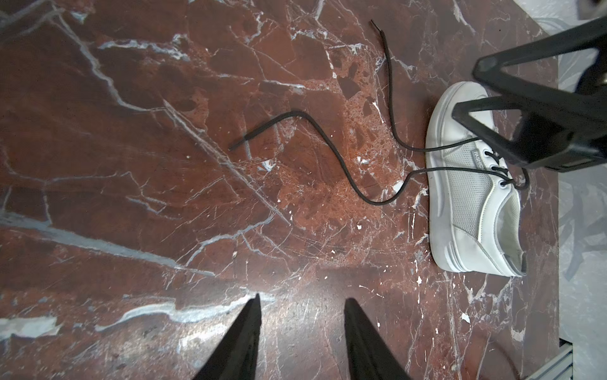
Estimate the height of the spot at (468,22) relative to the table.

approx. 0.0cm

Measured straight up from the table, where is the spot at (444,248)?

approx. 2.1cm

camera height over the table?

approx. 19.2cm

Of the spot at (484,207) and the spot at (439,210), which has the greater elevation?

the spot at (484,207)

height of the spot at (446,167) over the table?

approx. 3.0cm

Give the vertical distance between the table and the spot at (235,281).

approx. 0.0cm

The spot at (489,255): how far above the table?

approx. 6.6cm

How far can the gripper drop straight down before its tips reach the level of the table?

approx. 10.6cm

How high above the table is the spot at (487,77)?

approx. 11.4cm

